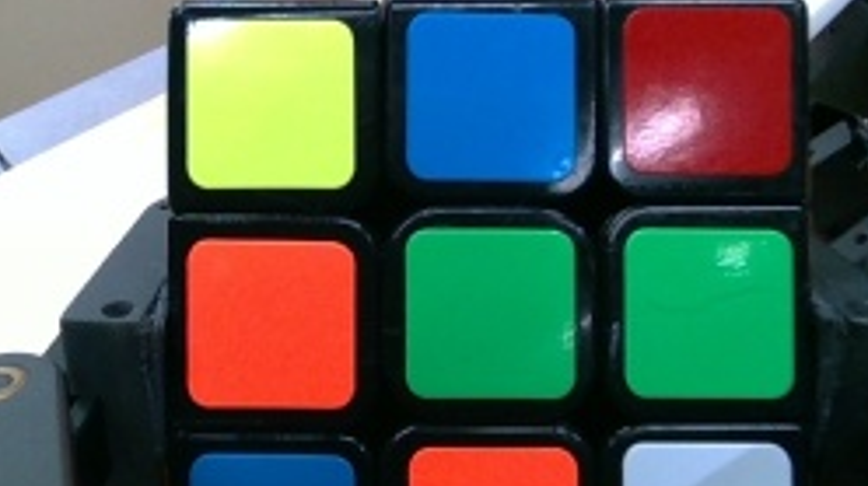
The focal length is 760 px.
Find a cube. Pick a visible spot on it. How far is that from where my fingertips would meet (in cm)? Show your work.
Where the fingertips would meet: at (440, 240), depth ≈ 11.2 cm
Cube: at (488, 309), depth ≈ 7.2 cm
Forward = object depth - fingertip depth = 7.2 - 11.2 = -4.0 cm
Right of the fingertips ≈ 0.1 cm
Down from the fingertips ≈ 0.6 cm
Total distance = sqrt(forward^2 + right^2 + down^2) = sqrt((-4.0)^2 + 0.1^2 + 0.6^2) = 4.0 cm
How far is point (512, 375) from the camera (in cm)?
7.3
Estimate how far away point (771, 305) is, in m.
0.071
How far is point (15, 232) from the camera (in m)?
0.410
